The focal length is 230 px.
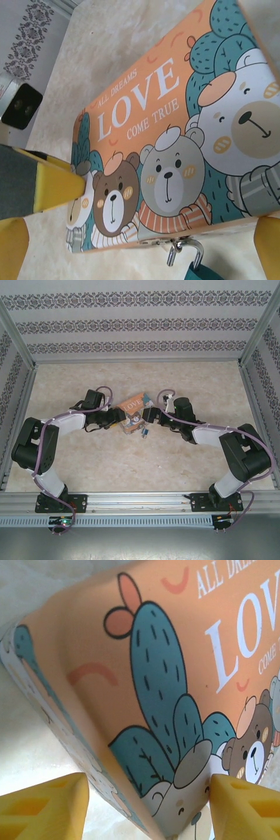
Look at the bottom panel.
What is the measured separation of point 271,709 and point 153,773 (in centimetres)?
8.9

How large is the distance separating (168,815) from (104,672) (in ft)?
0.175

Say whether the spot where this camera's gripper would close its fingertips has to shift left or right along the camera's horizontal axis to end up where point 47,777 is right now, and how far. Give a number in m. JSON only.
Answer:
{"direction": "left", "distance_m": 0.052}

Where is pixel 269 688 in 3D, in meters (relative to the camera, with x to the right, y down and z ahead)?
(0.066, -0.006, 0.115)

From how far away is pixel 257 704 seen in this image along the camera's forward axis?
0.109 meters

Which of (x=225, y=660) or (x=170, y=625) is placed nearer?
(x=170, y=625)

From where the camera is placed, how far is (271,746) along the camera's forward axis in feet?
0.430

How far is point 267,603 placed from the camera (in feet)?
0.318

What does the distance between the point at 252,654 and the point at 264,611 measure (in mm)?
20

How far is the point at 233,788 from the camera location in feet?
0.250

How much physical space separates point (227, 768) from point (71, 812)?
0.065 m

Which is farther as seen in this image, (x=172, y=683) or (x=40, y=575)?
(x=40, y=575)

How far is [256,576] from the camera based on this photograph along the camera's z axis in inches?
3.42

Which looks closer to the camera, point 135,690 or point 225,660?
point 135,690

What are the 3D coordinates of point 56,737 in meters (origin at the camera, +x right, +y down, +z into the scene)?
(-0.044, 0.020, 0.121)

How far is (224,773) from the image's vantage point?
0.319ft

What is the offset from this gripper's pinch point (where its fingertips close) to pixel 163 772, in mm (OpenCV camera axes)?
(4, -13, -24)

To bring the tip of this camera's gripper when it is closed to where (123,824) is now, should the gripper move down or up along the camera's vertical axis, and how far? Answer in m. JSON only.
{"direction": "down", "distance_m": 0.056}

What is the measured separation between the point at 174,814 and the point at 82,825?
0.037 meters

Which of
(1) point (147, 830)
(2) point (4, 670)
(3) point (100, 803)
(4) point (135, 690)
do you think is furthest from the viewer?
(3) point (100, 803)

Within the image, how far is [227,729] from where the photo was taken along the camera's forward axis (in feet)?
0.301

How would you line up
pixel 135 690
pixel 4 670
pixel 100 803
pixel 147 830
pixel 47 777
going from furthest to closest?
pixel 100 803
pixel 47 777
pixel 4 670
pixel 147 830
pixel 135 690

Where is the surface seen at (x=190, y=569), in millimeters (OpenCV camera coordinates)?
(14, -36, 63)

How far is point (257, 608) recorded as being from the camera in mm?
92

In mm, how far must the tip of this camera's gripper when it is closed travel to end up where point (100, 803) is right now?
70

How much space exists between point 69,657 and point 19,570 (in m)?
0.080

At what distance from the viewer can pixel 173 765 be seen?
0.236ft
